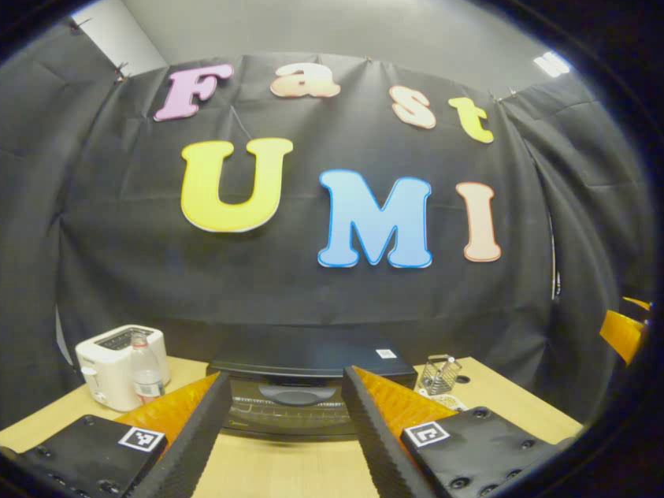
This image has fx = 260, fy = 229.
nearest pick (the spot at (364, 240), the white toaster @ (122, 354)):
The white toaster @ (122, 354).
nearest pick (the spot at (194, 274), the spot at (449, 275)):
The spot at (194, 274).
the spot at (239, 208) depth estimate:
0.69 m.
